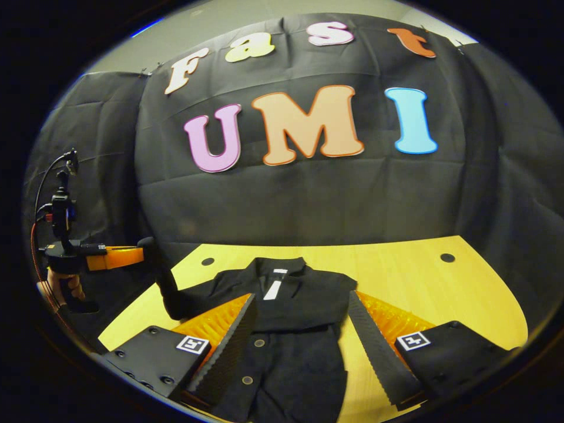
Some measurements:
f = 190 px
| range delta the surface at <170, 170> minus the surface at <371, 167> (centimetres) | 24 |
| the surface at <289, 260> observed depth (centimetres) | 58 |
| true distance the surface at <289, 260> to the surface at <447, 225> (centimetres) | 62 |
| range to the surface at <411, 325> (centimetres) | 7 |
